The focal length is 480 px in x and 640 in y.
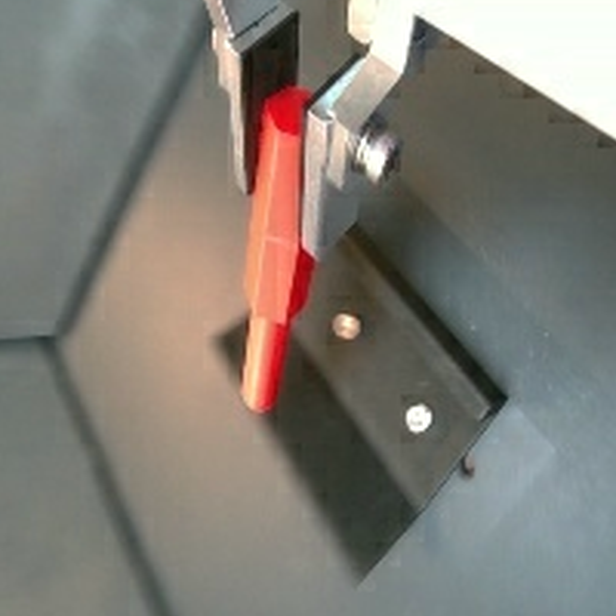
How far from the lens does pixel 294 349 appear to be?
0.890ft

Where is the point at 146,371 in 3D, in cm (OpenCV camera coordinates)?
(-11.8, 3.5, 34.3)

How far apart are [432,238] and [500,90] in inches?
2.42

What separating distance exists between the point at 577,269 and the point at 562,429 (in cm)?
5.3

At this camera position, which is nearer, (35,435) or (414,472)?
(414,472)

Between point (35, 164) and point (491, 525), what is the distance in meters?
0.347

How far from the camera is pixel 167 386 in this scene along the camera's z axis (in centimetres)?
33.2

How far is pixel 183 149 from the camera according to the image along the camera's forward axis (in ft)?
1.105

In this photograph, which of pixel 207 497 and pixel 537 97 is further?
pixel 207 497

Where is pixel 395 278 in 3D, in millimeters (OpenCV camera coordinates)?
(41, -11, 233)

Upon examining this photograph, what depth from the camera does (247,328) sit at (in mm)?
272

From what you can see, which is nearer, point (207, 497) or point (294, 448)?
point (294, 448)

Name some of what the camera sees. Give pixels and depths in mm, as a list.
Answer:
- fixture (392, 426): 247 mm
- slim bright red peg (272, 247): 151 mm

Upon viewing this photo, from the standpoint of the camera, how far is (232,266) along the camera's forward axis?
1.017 feet

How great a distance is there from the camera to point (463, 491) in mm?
236

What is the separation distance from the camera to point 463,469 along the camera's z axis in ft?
0.777

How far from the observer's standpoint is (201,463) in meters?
0.314
